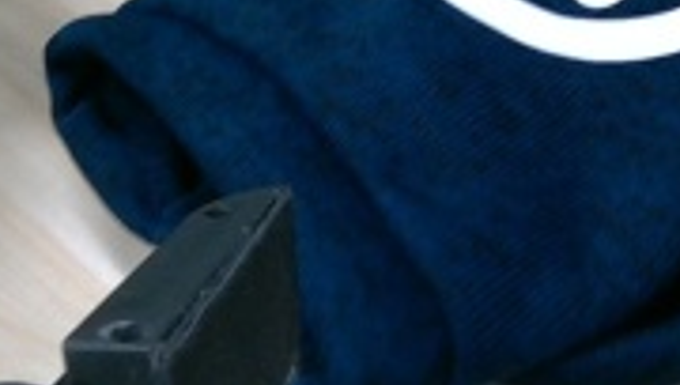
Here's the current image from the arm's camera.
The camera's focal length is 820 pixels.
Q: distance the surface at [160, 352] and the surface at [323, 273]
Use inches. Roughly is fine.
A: 4 inches
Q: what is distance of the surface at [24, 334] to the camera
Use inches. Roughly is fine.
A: It's roughly 10 inches from the lens.
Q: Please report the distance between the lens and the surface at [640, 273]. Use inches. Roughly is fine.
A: Its depth is about 6 inches.
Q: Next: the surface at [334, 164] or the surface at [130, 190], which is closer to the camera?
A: The surface at [334, 164] is closer.
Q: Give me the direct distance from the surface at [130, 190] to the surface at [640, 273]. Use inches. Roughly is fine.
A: approx 5 inches
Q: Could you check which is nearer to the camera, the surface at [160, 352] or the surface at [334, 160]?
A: That's the surface at [160, 352].
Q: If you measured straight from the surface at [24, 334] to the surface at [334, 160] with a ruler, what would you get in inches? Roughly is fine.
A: They're about 5 inches apart.
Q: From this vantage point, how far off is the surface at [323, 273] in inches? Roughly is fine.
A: Approximately 6 inches.
